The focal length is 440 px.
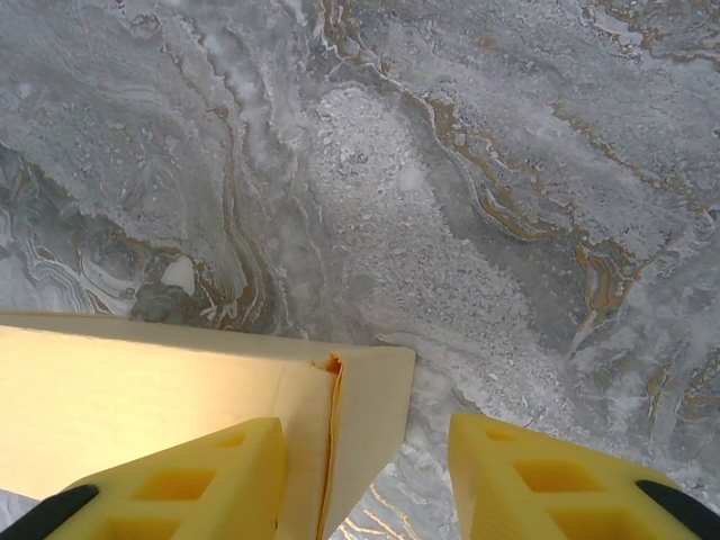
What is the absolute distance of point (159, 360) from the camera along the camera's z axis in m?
0.105

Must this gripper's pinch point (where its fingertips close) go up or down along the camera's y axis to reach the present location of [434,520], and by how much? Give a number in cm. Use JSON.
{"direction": "down", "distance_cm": 6.6}

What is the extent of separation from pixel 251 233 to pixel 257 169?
0.034 metres

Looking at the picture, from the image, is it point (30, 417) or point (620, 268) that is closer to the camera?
point (30, 417)

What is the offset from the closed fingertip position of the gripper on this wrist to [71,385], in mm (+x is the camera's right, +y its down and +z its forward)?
(-76, -6, 20)

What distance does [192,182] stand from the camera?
9.29 inches

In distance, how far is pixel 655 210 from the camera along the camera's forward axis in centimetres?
17.6

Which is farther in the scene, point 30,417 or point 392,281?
point 392,281

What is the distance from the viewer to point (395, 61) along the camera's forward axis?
0.217m

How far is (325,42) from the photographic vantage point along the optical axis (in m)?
0.230

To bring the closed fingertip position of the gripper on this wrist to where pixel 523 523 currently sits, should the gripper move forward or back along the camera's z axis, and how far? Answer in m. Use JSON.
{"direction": "back", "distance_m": 0.038}

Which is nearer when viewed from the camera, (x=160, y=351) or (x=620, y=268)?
(x=160, y=351)

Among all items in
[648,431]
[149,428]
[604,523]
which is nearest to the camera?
[604,523]

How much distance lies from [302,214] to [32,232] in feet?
0.568

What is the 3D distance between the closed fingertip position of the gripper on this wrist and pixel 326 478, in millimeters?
12

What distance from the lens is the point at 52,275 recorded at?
250 mm

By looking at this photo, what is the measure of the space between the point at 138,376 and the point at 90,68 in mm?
251

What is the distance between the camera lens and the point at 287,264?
0.214m

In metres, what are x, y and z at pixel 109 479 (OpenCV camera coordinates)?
(-0.039, 0.032, 0.067)

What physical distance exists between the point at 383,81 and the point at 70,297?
0.680 feet

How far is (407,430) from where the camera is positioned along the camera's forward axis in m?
0.186

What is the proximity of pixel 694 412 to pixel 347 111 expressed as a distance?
195 millimetres

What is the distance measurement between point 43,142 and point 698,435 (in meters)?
0.367

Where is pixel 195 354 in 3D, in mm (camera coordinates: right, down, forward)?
(-39, 20, 103)

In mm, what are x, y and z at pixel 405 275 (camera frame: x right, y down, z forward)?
(20, 2, 198)

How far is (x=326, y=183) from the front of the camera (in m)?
0.216

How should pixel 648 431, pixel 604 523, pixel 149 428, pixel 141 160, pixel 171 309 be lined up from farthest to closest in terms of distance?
pixel 141 160 → pixel 171 309 → pixel 648 431 → pixel 149 428 → pixel 604 523
